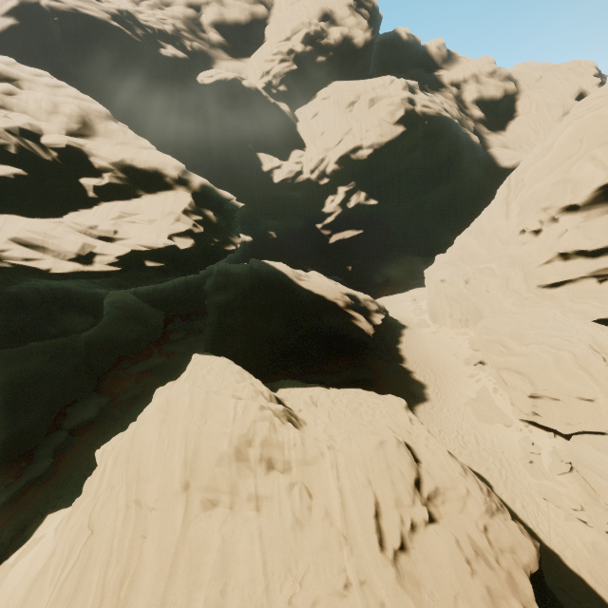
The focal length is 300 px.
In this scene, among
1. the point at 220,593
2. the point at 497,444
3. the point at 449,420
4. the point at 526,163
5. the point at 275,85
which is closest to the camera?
the point at 220,593

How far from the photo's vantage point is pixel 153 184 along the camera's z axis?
21438 mm

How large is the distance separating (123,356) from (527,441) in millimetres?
35827

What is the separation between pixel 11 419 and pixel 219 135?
2374 inches

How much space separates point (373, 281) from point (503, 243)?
33.1 meters

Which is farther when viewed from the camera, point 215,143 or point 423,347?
point 215,143

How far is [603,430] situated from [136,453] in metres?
24.0

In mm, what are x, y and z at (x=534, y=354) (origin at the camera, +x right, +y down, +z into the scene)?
(16092, 3550, 21234)

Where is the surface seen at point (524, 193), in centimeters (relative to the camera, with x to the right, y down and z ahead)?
(2231, -1118, 3070)

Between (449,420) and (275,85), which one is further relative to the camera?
(275,85)

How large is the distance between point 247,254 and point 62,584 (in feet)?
159

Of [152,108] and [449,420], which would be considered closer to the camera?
[449,420]

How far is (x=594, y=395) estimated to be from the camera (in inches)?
699

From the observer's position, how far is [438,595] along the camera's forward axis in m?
8.48

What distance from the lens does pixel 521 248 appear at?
30.8 meters

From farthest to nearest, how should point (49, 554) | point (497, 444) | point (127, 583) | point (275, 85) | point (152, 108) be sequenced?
point (275, 85)
point (152, 108)
point (497, 444)
point (49, 554)
point (127, 583)

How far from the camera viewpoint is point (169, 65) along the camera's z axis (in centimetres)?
6028

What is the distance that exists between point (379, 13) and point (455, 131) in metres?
45.5

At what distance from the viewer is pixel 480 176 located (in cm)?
6756

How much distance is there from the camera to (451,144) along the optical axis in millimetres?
62656

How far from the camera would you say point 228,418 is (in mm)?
11625

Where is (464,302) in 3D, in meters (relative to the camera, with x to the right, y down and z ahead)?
(17.76, -0.16, 33.72)

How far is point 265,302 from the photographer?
3055 centimetres
